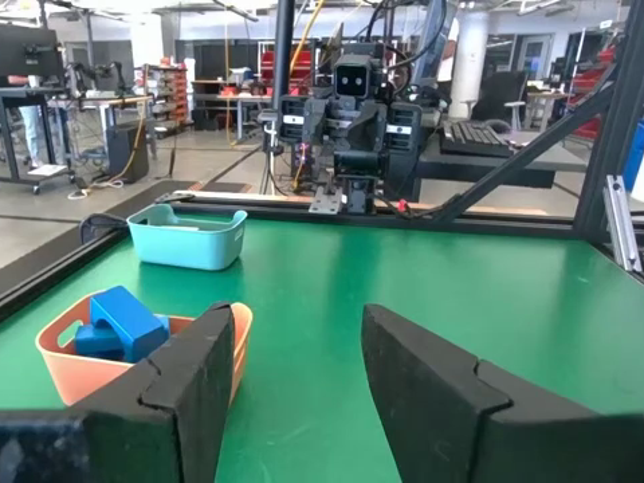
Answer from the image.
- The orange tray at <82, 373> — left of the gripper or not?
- Yes
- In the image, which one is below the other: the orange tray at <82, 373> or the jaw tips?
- The orange tray at <82, 373>
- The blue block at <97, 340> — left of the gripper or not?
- Yes
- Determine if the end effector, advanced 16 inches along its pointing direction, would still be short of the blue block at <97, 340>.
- No
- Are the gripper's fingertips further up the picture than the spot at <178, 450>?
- Yes
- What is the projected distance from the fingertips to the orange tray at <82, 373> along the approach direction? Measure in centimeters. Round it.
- About 16 centimeters
